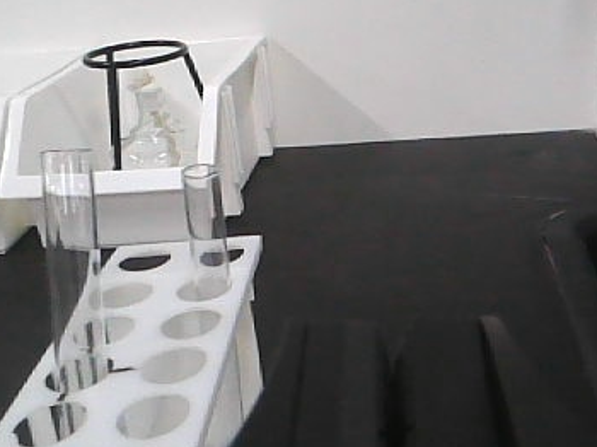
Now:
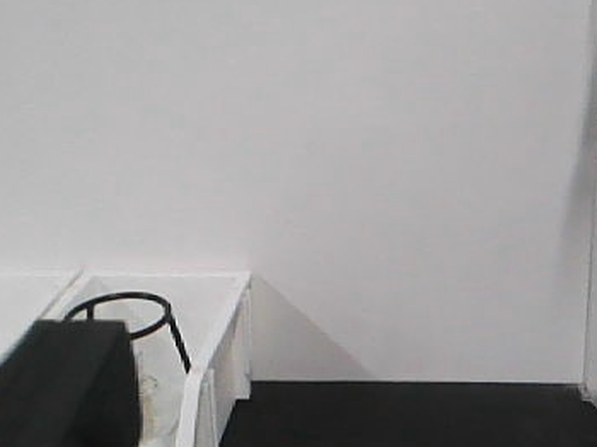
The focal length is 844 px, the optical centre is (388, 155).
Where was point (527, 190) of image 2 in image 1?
out of view
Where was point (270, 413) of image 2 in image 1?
[293, 165]
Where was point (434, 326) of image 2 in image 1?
[448, 81]
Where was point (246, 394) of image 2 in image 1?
[269, 152]
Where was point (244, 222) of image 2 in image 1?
out of view
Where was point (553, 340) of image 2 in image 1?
[568, 87]
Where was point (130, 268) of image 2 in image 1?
[147, 39]
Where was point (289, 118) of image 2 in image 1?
out of view
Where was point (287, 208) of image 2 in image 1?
out of view
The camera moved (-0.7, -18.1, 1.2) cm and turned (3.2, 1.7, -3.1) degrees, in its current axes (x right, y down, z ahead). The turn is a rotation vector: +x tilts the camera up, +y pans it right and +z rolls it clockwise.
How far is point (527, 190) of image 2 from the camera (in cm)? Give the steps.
Match in image 1: out of view, so can't triangulate
Estimated depth: about 74.4 cm
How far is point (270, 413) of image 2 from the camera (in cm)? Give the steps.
Match in image 1: (293, 165)
Lens distortion: small
With the camera's turn undone = (293, 165) rotated by (-3.2, -1.7, 3.1) degrees = (266, 206)
Disparity in y = 206 - 413 = -207 px
Pixels from centre = 206 - 155 = 51 px
Depth = (focal length * move down - pixels from centre * move ahead) / disparity = (844 * (-18.1) - 51 * 1.2) / (-207) = (-15276.4 - 61.2) / (-207) = -15337.6 / (-207) = 74.1 cm
